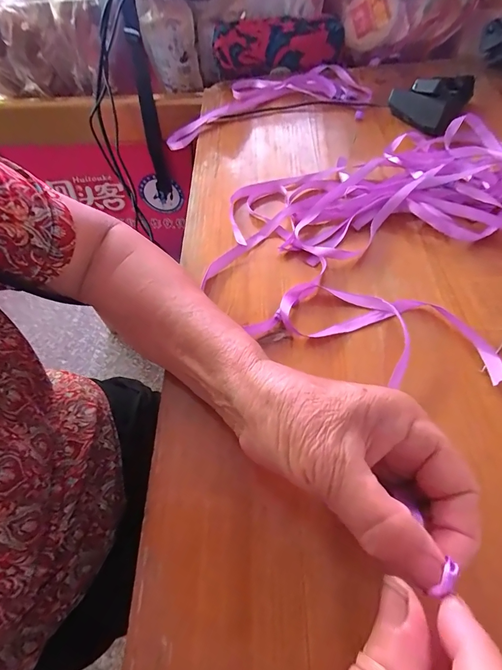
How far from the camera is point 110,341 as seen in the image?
3.899 feet

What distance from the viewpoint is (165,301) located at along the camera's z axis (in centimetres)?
24.4

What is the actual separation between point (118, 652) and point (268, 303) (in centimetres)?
90.2

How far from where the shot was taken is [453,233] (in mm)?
319

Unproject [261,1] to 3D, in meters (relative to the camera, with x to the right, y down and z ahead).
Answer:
(0.015, -0.475, 0.513)

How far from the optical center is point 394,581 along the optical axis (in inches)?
5.08

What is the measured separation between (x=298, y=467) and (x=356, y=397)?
0.04 m

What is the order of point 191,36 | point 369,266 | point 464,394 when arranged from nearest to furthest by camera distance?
point 464,394
point 369,266
point 191,36

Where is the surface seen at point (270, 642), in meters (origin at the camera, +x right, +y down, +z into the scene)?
(0.010, 0.160, 0.188)

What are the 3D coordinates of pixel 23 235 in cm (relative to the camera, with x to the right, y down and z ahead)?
(-15.2, -6.6, 24.1)

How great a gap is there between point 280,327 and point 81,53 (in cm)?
59.4

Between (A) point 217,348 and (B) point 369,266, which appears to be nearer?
(A) point 217,348

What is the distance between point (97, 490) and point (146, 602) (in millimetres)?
179

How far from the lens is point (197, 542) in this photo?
21.7 cm

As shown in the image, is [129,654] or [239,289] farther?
[239,289]

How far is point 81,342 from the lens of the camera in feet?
3.92

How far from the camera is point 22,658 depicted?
11.70 inches

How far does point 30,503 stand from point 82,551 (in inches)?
3.32

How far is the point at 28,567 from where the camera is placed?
274 mm

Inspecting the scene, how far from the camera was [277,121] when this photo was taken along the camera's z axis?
468mm

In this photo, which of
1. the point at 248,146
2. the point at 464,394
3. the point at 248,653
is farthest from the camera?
the point at 248,146

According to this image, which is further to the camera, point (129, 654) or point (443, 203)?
point (443, 203)

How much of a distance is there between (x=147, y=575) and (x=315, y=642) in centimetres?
9.9
